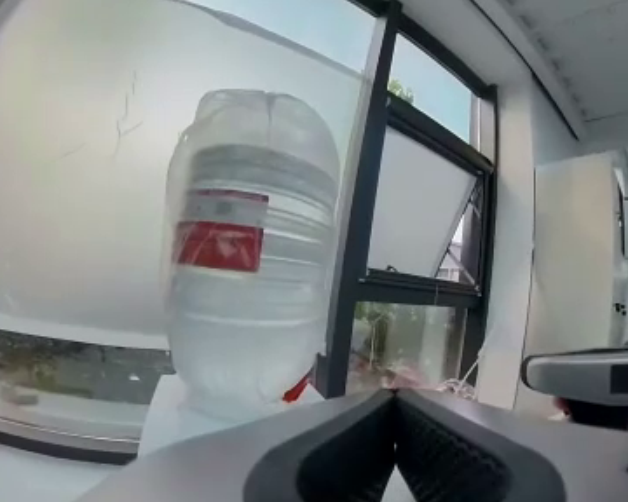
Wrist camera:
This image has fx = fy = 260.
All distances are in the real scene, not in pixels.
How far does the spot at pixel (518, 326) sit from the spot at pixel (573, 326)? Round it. 29 centimeters.
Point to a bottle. (252, 265)
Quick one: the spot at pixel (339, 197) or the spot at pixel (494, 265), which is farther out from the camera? The spot at pixel (494, 265).
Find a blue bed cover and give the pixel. The camera can't see the blue bed cover from here.
